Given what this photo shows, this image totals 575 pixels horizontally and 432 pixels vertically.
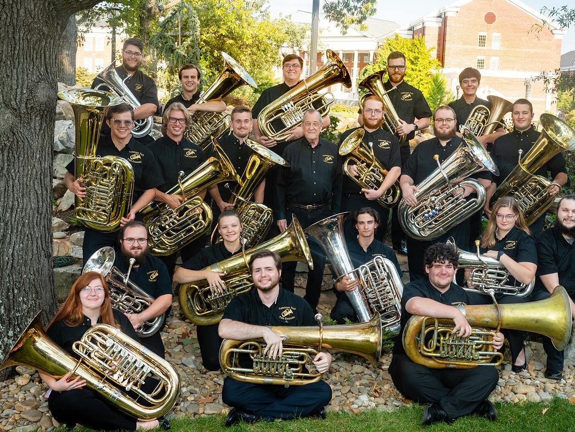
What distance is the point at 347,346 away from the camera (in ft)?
14.2

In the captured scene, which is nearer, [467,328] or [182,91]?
[467,328]

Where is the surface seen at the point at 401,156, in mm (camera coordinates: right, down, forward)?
(1205, -632, 6456)

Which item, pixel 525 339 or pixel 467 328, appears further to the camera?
pixel 525 339

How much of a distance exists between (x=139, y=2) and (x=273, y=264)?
10.1 m

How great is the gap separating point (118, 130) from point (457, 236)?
10.6ft

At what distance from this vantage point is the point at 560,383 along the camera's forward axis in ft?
16.3

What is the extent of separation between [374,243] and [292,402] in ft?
5.68

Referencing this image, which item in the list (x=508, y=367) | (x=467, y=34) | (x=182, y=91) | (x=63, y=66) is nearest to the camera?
(x=508, y=367)

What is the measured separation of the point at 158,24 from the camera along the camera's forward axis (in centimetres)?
1399

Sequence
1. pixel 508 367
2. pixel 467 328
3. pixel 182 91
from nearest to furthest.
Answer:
pixel 467 328
pixel 508 367
pixel 182 91

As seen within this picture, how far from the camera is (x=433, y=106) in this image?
741 inches

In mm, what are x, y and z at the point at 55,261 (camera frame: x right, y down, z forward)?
(-2346, 463, 6351)

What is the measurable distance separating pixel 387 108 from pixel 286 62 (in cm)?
119

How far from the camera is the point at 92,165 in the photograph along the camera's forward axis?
4990 mm

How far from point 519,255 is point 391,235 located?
2.28 meters

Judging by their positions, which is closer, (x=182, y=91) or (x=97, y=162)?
(x=97, y=162)

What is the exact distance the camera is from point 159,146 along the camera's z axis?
229 inches

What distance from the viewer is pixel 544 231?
5442 millimetres

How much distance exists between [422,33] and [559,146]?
31535 mm

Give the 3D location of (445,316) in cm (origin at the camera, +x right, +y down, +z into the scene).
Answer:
(113, 71, 432)

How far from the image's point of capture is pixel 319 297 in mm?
6176

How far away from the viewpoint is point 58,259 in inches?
253
